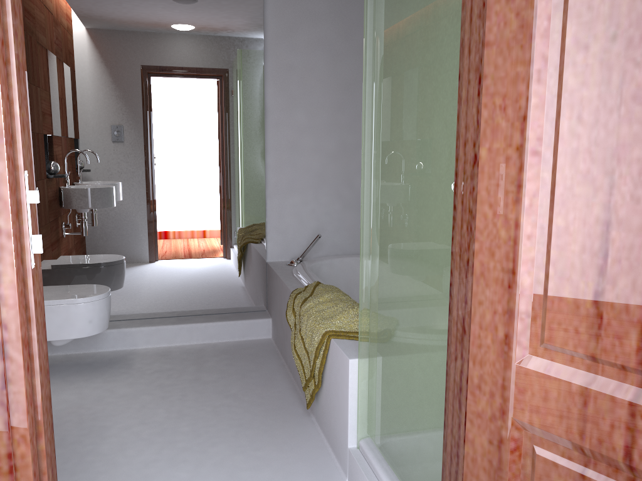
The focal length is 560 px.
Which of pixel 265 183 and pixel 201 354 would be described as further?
pixel 265 183

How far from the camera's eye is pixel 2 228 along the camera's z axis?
0.73 metres

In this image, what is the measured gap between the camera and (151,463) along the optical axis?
208 cm

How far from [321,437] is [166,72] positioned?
2.23 metres

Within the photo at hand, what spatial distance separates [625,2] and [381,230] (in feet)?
3.55

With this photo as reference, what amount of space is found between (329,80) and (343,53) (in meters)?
0.19

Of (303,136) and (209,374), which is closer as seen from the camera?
(209,374)

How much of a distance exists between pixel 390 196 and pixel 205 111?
6.62 ft

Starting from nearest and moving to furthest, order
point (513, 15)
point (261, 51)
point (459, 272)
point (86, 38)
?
point (513, 15) < point (459, 272) < point (86, 38) < point (261, 51)

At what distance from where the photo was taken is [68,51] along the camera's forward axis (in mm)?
3100

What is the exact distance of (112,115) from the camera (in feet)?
10.5

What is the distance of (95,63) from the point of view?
3.14m

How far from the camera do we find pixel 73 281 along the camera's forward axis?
10.8 ft

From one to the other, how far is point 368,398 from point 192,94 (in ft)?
7.18

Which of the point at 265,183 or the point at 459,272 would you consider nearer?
the point at 459,272

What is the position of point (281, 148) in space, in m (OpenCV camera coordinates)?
(-0.25, -0.58, 3.51)

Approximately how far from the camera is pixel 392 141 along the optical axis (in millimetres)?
1621

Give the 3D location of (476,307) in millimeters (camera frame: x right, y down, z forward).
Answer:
(255, 110, 911)

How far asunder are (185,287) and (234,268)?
1.05 ft

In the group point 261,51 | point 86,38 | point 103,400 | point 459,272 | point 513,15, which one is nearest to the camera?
point 513,15

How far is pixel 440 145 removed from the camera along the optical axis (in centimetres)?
133

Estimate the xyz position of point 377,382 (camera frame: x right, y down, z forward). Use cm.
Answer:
(18, 46, 181)

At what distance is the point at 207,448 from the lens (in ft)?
7.15
